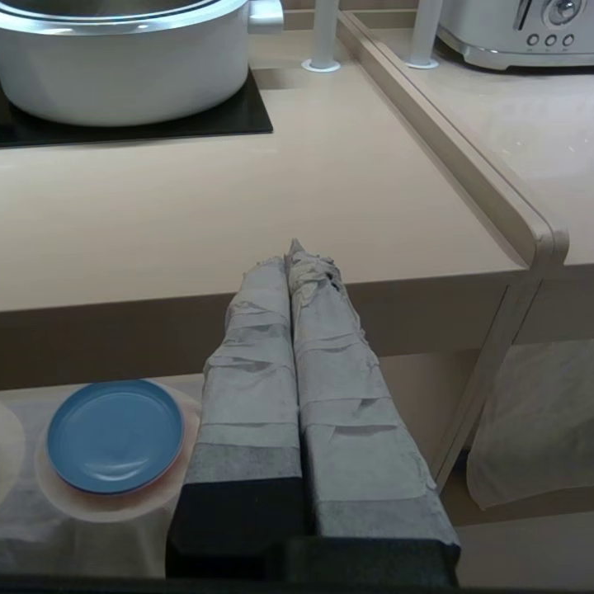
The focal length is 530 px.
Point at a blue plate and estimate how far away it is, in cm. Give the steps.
Location: (115, 431)
Opposite edges: (47, 441), (182, 434)
Apparent size = sqrt((182 - 47)^2 + (441 - 434)^2) = 135 px
Physical size: about 18.8 cm
Distance = focal length * physical size / apparent size = 530 * 18.8 / 135 = 73.8 cm
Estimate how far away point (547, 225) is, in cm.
41.3
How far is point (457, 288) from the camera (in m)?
0.414
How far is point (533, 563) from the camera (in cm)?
86.4
